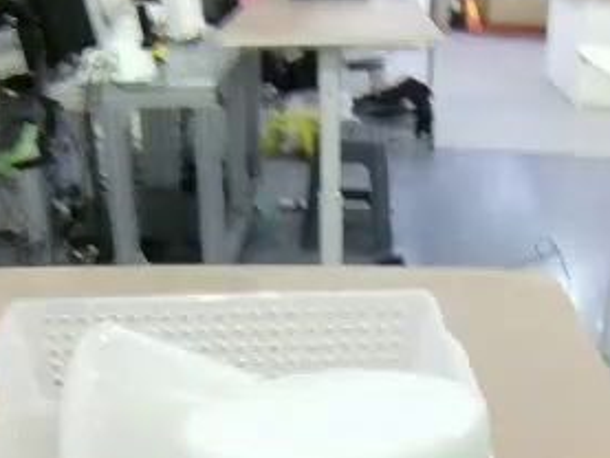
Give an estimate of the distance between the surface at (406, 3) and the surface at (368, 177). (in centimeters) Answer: 65.0 cm
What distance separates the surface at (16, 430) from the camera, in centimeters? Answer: 47.5 cm
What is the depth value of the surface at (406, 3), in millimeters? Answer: 2779 mm
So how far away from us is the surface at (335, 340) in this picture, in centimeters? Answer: 52.5 cm
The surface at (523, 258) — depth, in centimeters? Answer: 287.3 cm
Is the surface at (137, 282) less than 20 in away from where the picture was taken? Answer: No
